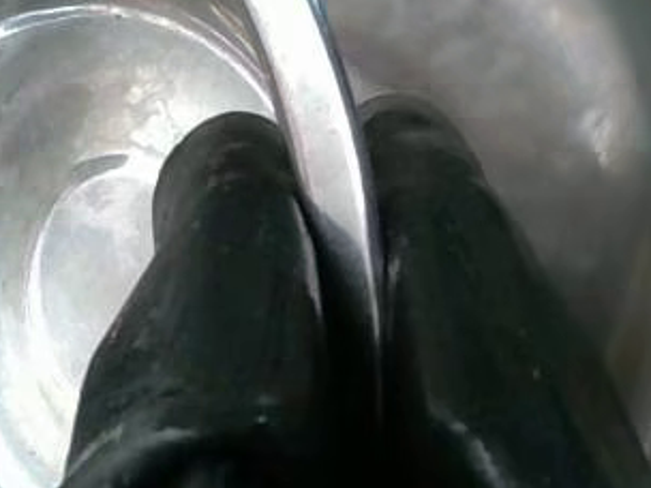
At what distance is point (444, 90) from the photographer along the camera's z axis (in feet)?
0.46

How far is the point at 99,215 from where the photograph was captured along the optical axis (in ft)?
0.45

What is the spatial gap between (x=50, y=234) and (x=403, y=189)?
9.2 centimetres

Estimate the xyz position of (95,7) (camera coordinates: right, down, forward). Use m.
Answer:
(-0.036, -0.037, 0.132)

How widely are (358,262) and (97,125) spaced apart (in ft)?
0.27

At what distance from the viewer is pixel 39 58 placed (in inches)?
5.50

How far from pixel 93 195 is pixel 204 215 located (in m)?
0.08

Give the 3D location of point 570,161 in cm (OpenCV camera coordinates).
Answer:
(3.5, -1.2, 12.5)

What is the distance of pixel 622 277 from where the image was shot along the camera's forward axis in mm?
115

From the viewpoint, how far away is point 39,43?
13.9 centimetres

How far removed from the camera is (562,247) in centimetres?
12.3

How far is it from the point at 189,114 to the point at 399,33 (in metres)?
0.04

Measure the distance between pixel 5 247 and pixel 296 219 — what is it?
0.10 meters

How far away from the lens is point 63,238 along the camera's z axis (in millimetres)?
142

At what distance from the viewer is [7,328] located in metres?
0.15

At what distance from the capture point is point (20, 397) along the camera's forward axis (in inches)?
5.80

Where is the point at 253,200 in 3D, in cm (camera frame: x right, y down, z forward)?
(-0.5, -0.3, 6.5)
